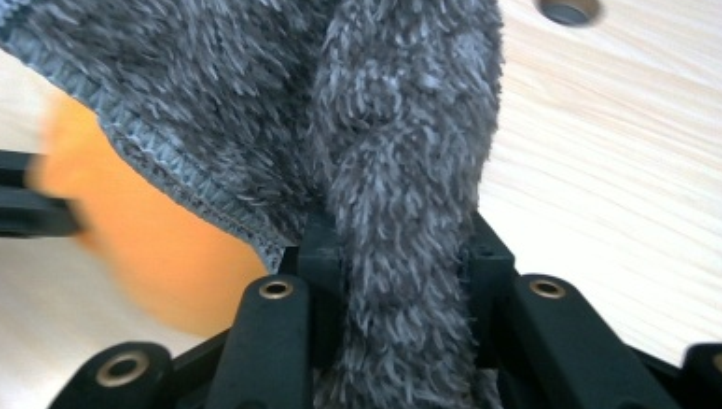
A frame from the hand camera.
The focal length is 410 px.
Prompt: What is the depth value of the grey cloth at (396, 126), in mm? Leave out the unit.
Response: 78

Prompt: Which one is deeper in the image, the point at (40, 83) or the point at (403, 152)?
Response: point at (40, 83)

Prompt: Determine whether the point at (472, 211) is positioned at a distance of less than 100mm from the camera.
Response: yes

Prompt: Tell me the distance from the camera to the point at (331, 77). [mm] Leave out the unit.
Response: 82

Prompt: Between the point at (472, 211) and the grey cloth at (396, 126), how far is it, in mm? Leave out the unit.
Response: 23

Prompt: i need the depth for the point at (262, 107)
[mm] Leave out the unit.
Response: 93

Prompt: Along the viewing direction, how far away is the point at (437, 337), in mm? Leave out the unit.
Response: 73

